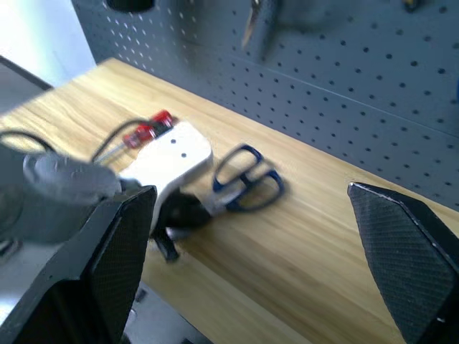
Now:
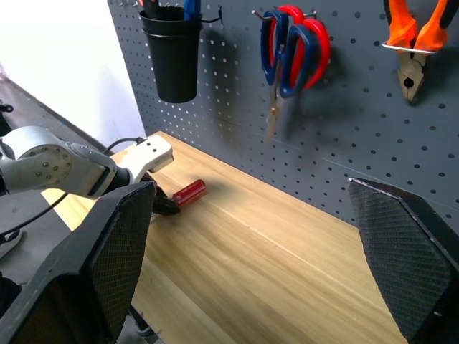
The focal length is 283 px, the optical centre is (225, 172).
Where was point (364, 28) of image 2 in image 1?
out of view
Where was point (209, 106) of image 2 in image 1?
[170, 23]
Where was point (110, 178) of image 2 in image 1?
moved
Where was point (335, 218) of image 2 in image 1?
[309, 147]
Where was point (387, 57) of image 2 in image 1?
out of view
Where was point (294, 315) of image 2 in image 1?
[274, 243]
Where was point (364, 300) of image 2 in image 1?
[342, 224]
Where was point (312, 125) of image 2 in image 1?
[291, 42]
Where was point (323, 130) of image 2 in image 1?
[303, 47]
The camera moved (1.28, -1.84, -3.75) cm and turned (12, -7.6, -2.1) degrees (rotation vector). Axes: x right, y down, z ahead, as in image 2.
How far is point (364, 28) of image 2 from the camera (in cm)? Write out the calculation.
In image 1: out of view, so can't triangulate
Depth ≈ 28.6 cm
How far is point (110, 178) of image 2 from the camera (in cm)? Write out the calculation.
In image 1: it moved, so can't triangulate
Depth ≈ 37.2 cm
